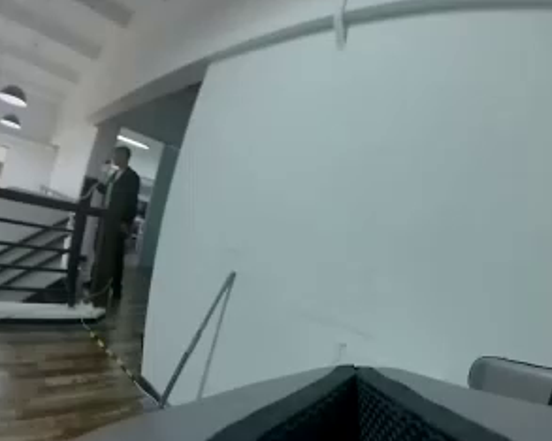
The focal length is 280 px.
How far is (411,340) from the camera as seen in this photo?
26.96 inches

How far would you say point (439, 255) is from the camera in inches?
26.72

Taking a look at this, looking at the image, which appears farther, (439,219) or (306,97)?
(306,97)

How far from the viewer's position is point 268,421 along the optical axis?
0.07 meters

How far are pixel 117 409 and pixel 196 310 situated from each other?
2.704 feet

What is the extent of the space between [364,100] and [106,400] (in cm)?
201.8

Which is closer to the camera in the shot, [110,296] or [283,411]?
[283,411]

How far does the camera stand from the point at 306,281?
95.2cm

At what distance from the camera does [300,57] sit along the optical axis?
1.21 m

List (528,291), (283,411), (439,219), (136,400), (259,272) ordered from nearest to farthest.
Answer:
1. (283,411)
2. (528,291)
3. (439,219)
4. (259,272)
5. (136,400)

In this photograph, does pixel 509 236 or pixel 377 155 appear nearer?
pixel 509 236

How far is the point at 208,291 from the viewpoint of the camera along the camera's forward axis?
128.5 cm

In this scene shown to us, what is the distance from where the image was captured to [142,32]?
300.5 cm

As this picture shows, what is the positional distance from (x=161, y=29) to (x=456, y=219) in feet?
10.32

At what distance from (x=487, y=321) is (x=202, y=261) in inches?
46.09

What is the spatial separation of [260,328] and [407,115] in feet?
3.00

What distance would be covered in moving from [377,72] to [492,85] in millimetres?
412

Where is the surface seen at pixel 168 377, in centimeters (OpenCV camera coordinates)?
(-59.6, 81.2, 141.0)

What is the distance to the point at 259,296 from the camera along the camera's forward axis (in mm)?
1078

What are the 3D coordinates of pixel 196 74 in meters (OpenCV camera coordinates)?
(-0.592, -1.024, 1.952)

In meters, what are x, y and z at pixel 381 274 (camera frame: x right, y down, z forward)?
(0.303, 0.159, 0.782)

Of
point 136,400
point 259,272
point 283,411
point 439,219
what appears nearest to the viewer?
point 283,411

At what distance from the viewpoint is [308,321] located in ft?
3.01
